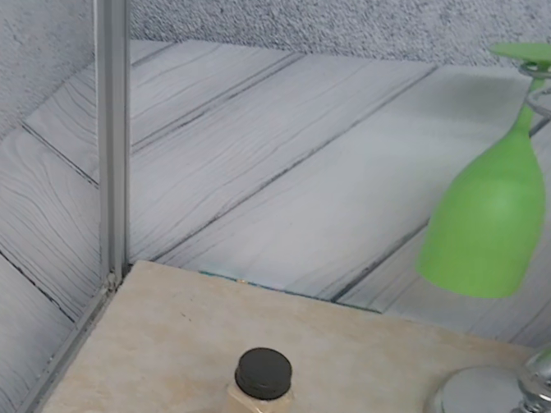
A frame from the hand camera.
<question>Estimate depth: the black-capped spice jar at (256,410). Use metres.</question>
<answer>0.415</answer>
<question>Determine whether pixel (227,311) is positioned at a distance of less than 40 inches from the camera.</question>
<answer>yes</answer>
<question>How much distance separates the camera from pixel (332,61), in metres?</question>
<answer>0.601</answer>
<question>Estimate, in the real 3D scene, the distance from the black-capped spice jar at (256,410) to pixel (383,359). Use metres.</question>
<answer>0.234</answer>
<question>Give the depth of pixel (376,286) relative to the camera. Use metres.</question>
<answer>0.677</answer>
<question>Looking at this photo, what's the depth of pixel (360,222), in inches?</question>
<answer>25.8</answer>
